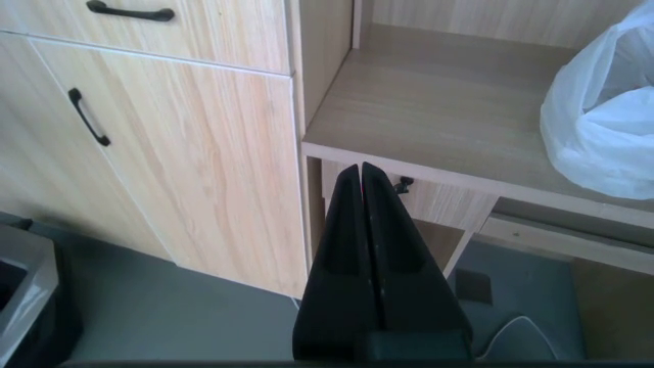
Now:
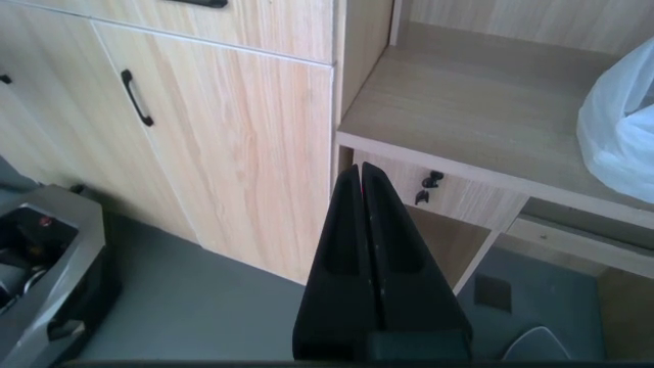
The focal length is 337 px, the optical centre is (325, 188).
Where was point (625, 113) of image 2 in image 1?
[584, 110]
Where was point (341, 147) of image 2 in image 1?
[309, 158]
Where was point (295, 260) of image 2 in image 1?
[274, 272]
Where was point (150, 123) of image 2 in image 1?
[107, 142]
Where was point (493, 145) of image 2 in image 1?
[460, 147]
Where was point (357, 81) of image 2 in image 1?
[319, 88]
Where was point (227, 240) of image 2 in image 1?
[201, 257]
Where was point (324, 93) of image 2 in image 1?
[285, 104]
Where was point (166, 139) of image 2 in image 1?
[125, 158]
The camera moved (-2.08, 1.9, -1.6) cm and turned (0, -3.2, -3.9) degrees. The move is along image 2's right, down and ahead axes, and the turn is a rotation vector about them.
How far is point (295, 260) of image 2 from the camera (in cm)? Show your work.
Same point in image 1: (274, 272)
Lens distortion: small
Corrected for the turn = (274, 272) rotated by (0, 3.2, 3.9) degrees = (288, 268)
Shift in y = 268 - 260 = 8 px, too small to triangulate
Depth ≈ 88.0 cm
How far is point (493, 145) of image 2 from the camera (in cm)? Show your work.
Same point in image 1: (460, 147)
Lens distortion: small
Corrected for the turn = (460, 147) rotated by (0, 3.2, 3.9) degrees = (485, 156)
Shift in y = 156 - 145 = 11 px
Pixels from centre = 156 - 188 = -32 px
Depth = (focal length · move down - pixels from centre · move ahead) / shift = (337 · 1.9 - (-32) · (-1.6)) / 11 = (640.3 - 51.2) / 11 = 589.1 / 11 = 53.6 cm
